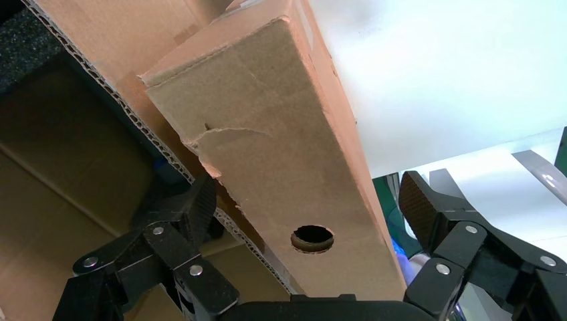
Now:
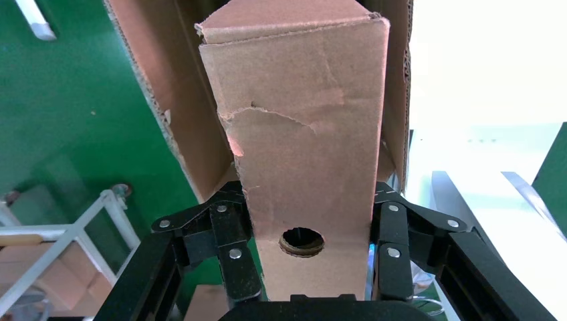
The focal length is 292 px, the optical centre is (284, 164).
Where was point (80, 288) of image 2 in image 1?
out of view
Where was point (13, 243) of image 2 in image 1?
out of view
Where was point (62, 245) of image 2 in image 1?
out of view
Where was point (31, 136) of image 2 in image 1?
hidden
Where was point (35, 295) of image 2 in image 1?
out of view
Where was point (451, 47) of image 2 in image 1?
[365, 86]
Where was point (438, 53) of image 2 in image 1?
[352, 97]
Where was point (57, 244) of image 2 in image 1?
out of view
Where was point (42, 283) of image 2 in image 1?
out of view
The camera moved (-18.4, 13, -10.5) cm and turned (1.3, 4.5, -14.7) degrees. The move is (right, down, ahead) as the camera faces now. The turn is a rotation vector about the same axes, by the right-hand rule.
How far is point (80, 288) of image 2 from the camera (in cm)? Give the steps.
Match in image 1: out of view, so can't triangulate
Estimated depth ~ 117.0 cm
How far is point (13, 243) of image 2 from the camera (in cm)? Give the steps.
Match in image 1: out of view, so can't triangulate
Estimated depth ~ 123.2 cm
